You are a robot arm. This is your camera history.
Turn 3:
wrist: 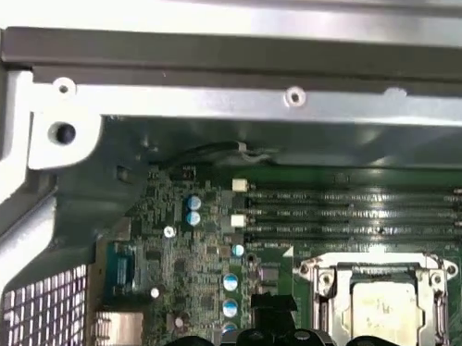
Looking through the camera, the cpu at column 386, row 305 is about 21.6 cm away.
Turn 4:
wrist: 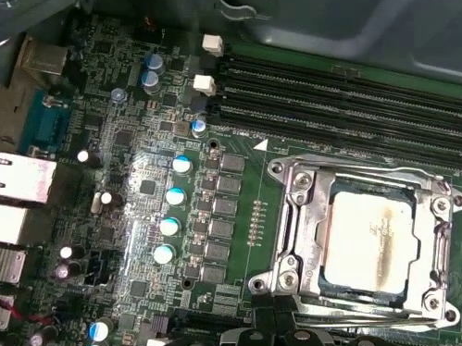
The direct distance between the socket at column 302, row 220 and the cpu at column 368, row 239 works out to 3.3 cm.
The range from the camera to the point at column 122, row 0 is 17.3 cm.
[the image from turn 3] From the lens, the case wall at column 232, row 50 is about 8.2 cm away.
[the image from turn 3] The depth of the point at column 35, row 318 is 13.9 cm.
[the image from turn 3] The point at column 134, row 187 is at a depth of 16.8 cm.
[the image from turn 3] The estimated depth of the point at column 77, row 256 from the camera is 17.6 cm.
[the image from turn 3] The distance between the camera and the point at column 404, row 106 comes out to 8.2 cm.
